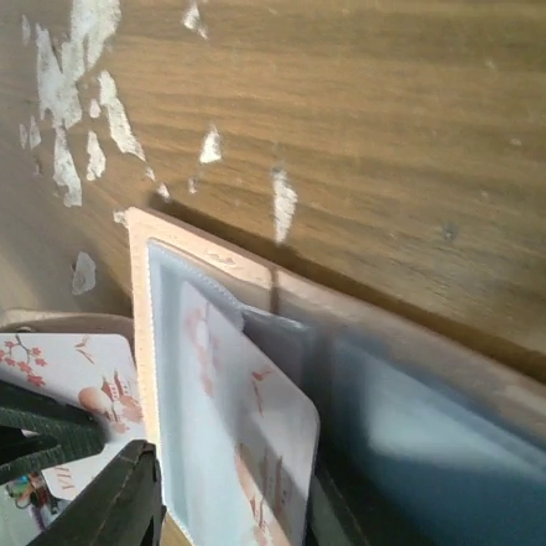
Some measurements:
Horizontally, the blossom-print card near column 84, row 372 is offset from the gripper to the left.
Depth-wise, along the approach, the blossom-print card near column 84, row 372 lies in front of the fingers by 6.2 cm.
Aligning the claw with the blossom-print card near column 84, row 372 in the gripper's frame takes 4.7 cm left and 2.1 cm down.
